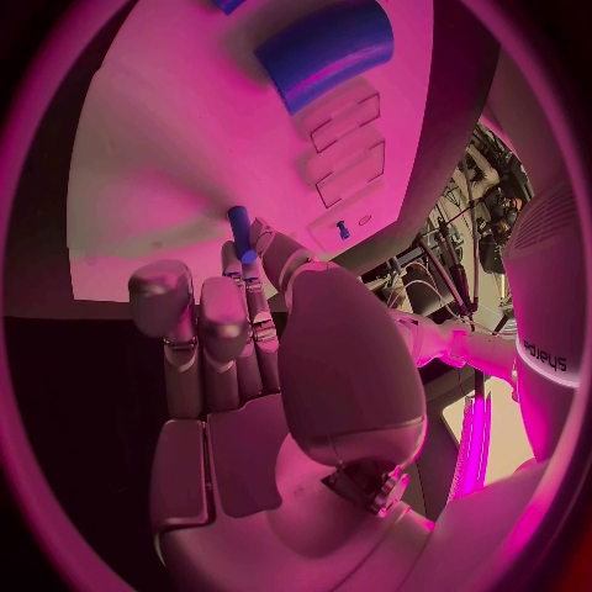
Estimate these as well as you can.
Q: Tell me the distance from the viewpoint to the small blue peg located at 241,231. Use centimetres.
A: 12.4 cm.
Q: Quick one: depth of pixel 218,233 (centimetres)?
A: Depth: 15.5 cm.
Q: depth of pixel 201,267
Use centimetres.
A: I'd estimate 18.8 cm.
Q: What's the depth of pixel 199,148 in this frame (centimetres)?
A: Close to 7.9 cm.
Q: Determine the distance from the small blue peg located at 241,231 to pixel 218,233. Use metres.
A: ~0.047 m
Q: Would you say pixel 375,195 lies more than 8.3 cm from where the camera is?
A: yes
